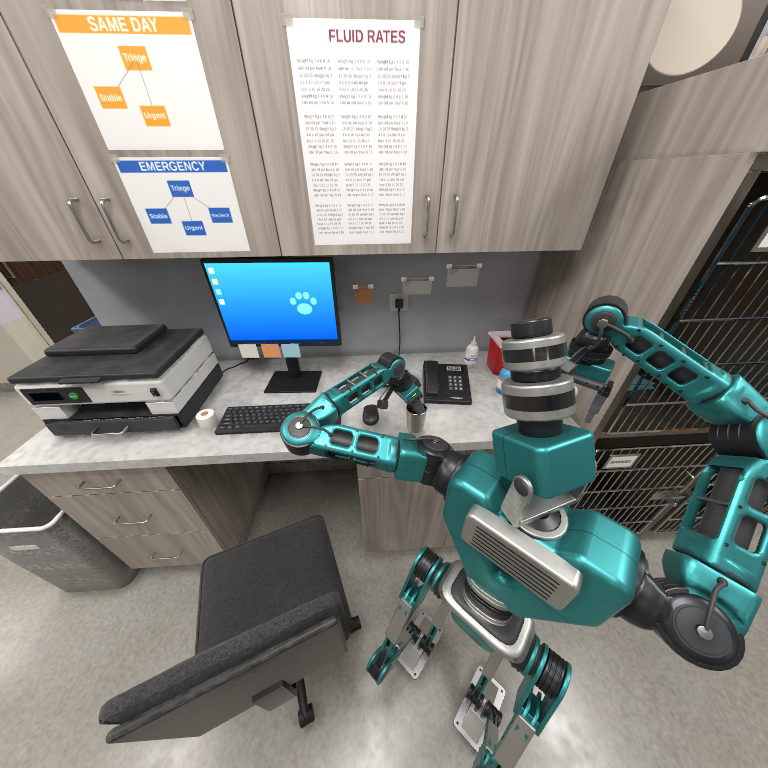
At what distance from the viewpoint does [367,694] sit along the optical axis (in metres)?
1.110

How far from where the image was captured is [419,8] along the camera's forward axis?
613mm

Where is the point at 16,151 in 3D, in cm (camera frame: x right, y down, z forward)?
(-90.0, -57.0, 70.3)

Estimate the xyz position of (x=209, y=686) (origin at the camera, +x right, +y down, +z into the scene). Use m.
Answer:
(-0.317, 0.549, 0.521)

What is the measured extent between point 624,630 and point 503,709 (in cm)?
65.2

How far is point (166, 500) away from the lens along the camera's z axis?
109.0cm

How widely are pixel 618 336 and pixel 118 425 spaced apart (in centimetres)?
142.0

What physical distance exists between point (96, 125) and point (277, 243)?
1.484 feet

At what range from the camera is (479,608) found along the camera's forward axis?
0.655 m

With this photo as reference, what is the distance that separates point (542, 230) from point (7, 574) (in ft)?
9.365

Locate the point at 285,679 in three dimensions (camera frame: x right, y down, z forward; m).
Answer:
(-0.248, 0.743, 0.721)

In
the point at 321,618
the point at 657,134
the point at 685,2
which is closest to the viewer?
the point at 321,618

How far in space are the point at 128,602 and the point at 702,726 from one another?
94.24 inches

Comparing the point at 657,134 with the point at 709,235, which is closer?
the point at 709,235

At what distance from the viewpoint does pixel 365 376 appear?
28.73 inches

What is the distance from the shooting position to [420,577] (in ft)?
2.590

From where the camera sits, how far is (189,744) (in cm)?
101.4

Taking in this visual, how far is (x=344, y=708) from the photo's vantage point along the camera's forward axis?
3.547 ft

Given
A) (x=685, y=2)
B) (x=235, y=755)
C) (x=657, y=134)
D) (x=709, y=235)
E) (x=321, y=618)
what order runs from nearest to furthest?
1. (x=321, y=618)
2. (x=709, y=235)
3. (x=657, y=134)
4. (x=685, y=2)
5. (x=235, y=755)

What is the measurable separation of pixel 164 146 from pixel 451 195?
29.40 inches

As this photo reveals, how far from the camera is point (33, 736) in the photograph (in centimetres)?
103.1

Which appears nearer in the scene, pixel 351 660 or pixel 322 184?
pixel 322 184
